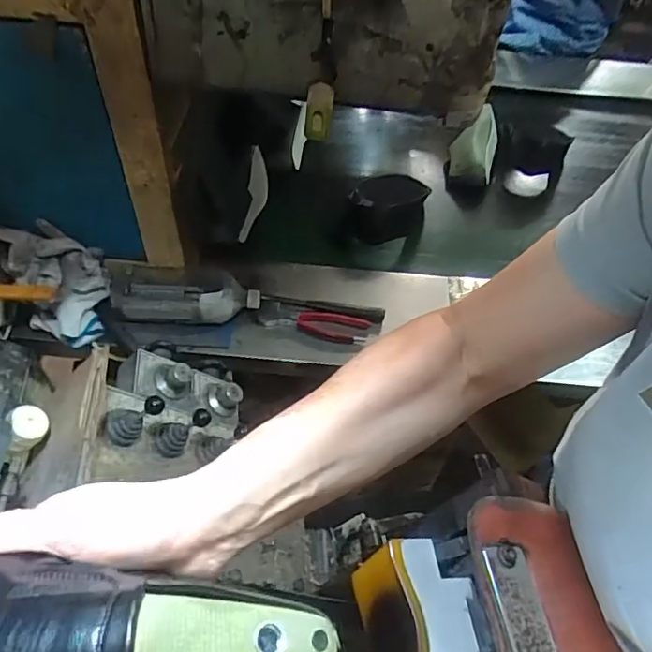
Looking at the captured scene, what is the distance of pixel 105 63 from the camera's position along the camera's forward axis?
64.5 centimetres

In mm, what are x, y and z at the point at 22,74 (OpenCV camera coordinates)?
(-357, -296, 638)

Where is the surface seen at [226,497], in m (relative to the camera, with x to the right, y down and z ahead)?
(-0.056, 0.097, 0.307)

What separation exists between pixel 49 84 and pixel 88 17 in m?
0.10

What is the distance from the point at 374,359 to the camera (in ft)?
1.27

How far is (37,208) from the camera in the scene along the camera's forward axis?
84.3 cm

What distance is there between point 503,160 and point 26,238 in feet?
3.65

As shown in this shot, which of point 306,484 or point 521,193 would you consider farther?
point 521,193

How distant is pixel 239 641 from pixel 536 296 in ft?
0.86

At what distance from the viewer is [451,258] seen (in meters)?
1.14

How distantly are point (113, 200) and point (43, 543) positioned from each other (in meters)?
0.71

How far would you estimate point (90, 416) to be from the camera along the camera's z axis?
54.9 centimetres

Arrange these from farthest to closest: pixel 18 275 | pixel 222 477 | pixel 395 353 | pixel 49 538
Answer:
pixel 18 275 > pixel 395 353 > pixel 222 477 > pixel 49 538

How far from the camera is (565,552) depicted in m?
0.35

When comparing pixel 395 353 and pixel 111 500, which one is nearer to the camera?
pixel 111 500

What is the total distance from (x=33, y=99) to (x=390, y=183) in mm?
760

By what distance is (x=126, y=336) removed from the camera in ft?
2.91

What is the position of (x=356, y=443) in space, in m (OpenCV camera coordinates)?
(0.020, 0.077, 0.357)

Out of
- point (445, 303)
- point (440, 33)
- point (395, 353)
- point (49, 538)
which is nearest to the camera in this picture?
point (49, 538)

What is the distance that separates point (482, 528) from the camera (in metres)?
0.35

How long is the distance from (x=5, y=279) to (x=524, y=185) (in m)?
1.15

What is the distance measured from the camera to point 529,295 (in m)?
0.35

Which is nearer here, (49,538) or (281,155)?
(49,538)
